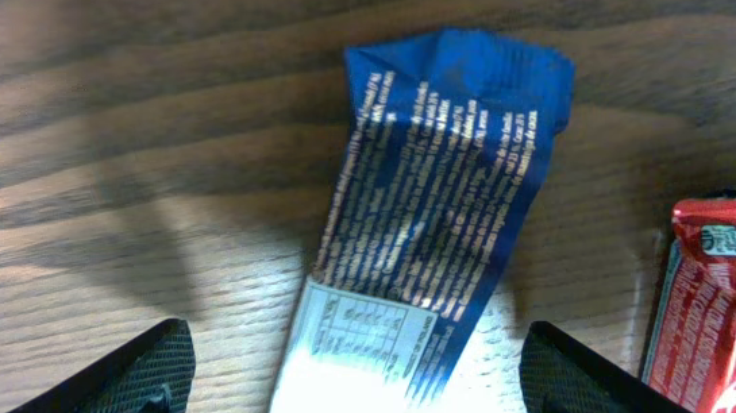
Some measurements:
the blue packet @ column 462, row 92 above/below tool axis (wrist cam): 5 centimeters up
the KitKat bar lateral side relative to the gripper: right
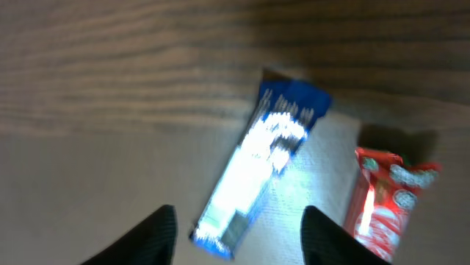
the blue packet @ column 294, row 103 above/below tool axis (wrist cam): 3 centimeters up
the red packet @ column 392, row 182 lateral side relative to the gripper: right
